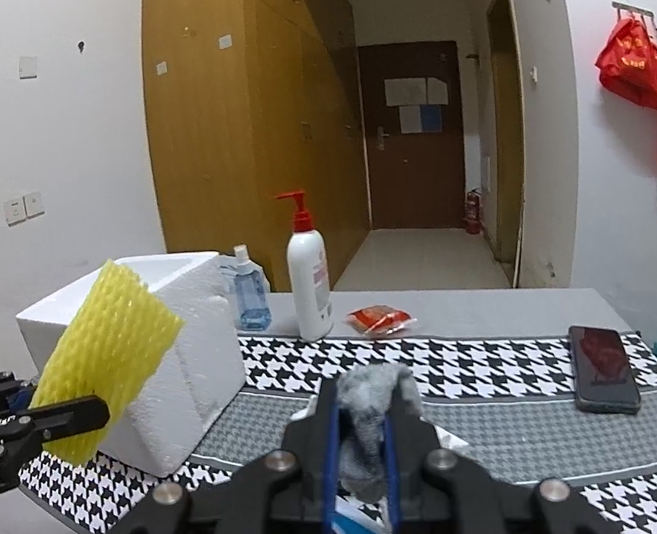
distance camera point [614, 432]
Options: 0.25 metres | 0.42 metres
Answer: 0.25 metres
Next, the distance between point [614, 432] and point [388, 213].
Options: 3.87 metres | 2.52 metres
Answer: 3.87 metres
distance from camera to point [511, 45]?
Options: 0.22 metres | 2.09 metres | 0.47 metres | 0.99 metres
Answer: 2.09 metres
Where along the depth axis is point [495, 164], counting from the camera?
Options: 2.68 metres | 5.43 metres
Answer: 2.68 metres
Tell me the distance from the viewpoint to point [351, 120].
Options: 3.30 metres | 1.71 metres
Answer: 3.30 metres
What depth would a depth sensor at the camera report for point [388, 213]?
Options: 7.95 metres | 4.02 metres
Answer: 4.02 metres
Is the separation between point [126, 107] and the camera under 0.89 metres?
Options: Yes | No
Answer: No
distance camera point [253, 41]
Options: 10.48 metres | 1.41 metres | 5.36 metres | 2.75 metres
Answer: 1.41 metres
